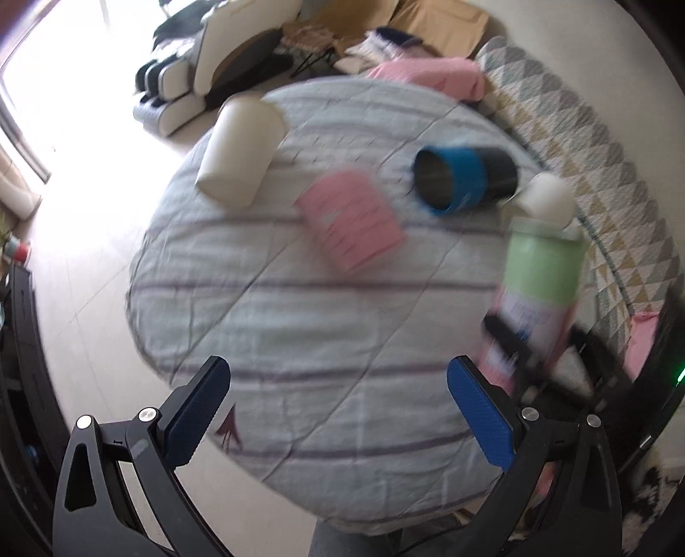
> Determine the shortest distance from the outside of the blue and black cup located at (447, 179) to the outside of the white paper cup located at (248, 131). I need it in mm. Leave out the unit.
125
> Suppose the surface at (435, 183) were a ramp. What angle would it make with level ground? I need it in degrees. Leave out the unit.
67
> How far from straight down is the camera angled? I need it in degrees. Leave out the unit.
22
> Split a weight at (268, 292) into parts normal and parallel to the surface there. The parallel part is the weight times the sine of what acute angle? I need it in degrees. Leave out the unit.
0
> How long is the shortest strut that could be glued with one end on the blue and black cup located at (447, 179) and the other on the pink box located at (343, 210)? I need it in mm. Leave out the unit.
67
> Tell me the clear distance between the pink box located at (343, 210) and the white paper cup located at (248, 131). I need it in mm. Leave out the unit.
46
